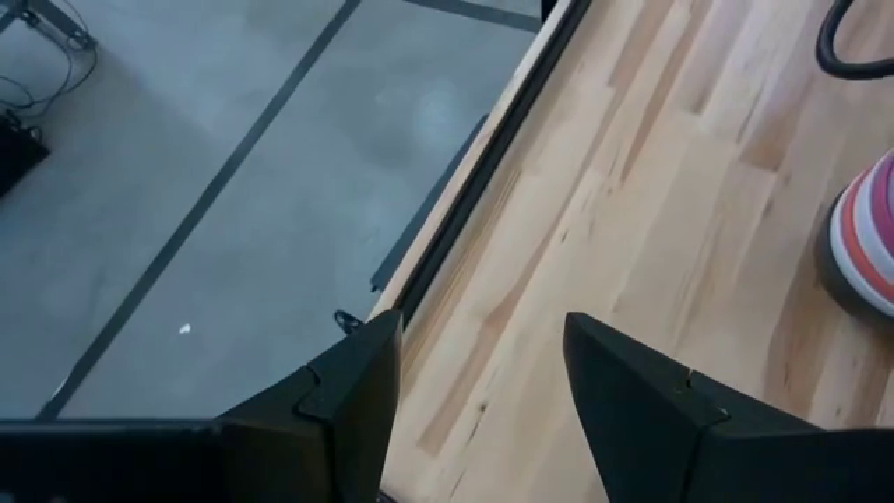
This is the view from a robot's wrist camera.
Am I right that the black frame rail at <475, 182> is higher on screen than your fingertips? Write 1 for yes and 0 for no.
1
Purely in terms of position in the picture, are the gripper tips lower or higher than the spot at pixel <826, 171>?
lower
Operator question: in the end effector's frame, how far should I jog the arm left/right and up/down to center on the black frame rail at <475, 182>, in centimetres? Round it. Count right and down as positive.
2, 5
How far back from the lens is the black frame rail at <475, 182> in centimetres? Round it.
54
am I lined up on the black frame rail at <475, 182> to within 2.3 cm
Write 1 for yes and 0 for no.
0
